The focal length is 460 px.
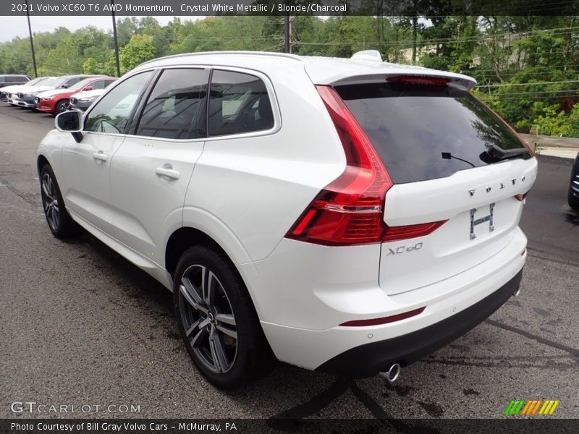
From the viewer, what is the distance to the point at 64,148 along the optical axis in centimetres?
417

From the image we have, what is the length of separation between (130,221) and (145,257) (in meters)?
0.28

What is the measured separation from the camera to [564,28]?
43.7m

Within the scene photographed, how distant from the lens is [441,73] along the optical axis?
246 centimetres

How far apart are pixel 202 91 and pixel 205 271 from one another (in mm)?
1073

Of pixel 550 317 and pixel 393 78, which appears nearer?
pixel 393 78

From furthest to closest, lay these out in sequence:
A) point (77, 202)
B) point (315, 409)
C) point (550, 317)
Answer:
point (77, 202), point (550, 317), point (315, 409)

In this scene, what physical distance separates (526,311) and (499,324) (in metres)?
0.34

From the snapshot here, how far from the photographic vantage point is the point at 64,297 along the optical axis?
356cm

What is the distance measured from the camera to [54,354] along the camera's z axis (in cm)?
280

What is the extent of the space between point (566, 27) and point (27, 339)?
53050 mm

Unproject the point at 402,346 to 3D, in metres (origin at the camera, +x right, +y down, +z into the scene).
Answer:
(0.48, 0.54, 1.95)

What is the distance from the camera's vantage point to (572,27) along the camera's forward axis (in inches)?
1699

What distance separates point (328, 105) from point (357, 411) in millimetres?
1538

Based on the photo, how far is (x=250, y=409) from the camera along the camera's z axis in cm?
238

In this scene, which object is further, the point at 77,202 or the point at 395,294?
the point at 77,202

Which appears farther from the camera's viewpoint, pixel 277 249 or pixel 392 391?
pixel 392 391

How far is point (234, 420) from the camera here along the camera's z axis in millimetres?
2305

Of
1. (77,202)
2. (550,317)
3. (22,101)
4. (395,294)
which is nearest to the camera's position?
(395,294)

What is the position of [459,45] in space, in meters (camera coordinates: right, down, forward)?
(18.73, -18.89, 50.88)

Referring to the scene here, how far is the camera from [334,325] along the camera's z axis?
1.91 m

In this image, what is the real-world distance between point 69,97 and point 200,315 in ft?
67.5

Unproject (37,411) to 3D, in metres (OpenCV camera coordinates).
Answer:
(-1.27, 0.98, 2.34)
